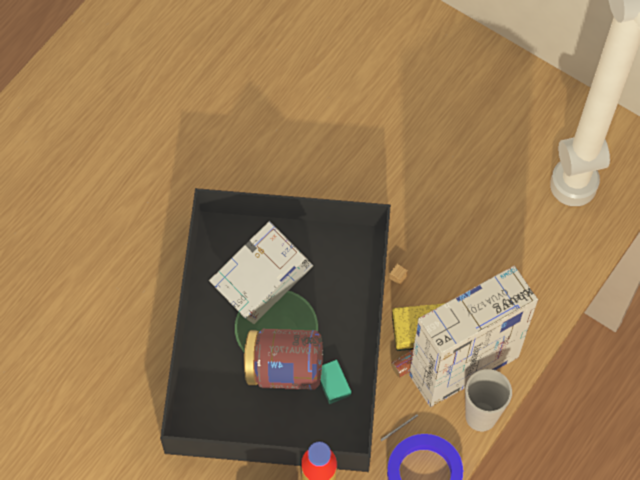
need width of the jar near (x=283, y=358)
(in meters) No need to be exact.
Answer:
0.1 meters
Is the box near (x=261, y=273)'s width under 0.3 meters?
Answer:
Yes
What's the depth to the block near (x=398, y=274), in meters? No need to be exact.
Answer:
2.4 meters
